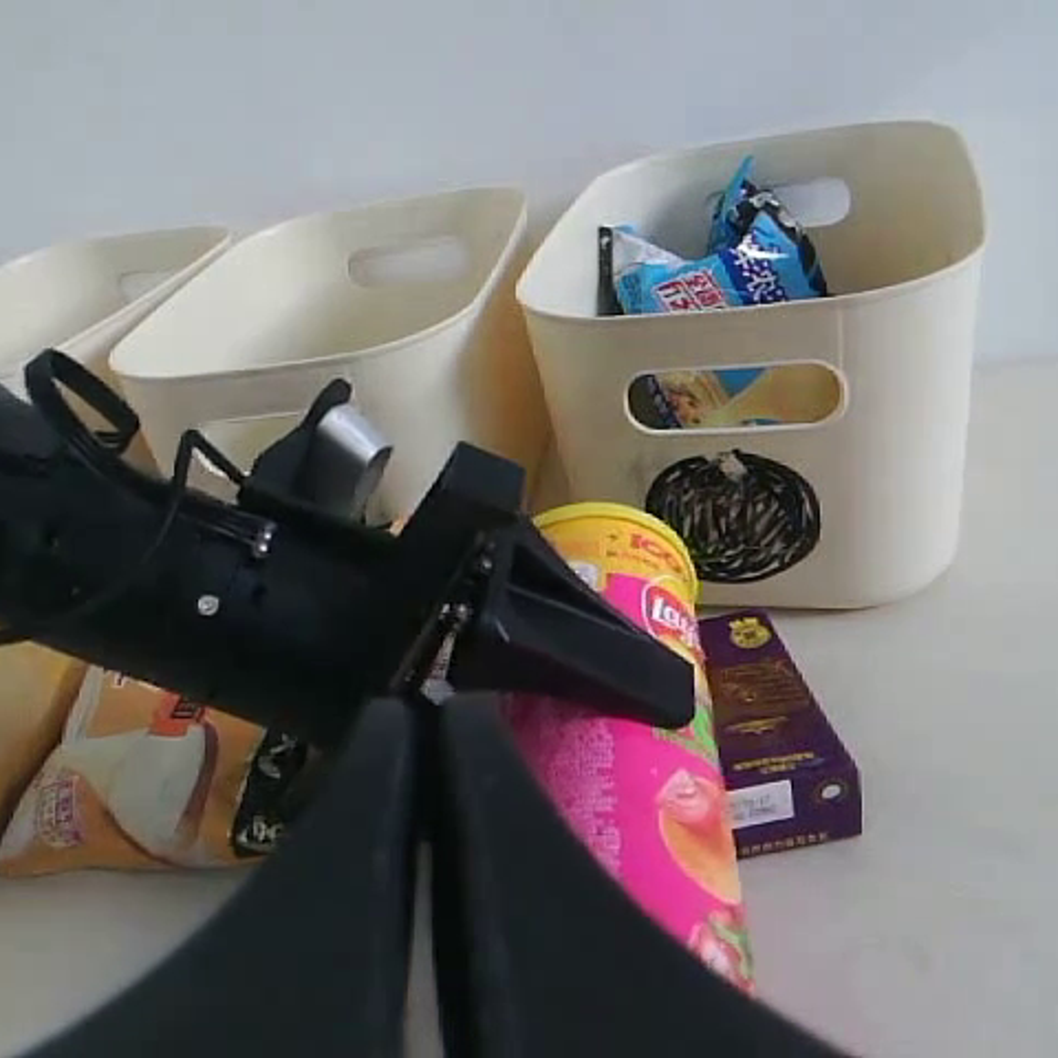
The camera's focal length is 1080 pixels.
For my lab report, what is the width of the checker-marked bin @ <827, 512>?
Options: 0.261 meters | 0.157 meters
0.157 meters
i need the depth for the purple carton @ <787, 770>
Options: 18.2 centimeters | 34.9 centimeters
34.9 centimeters
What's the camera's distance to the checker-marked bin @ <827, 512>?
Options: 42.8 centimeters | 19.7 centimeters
42.8 centimeters
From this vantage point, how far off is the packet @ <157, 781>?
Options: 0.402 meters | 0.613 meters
0.402 meters
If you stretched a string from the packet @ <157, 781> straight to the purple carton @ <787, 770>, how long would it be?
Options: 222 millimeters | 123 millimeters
222 millimeters
